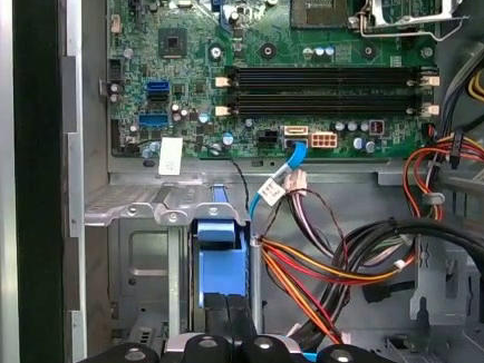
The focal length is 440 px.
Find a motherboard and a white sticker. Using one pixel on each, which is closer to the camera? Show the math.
Motherboard: pixel (244, 56), depth ≈ 33.1 cm
White sticker: pixel (170, 155), depth ≈ 27.5 cm
Comparison: 27.5 < 33.1
Answer: white sticker
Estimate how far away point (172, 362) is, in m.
0.11
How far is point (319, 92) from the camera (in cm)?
32.8
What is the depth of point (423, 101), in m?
0.31
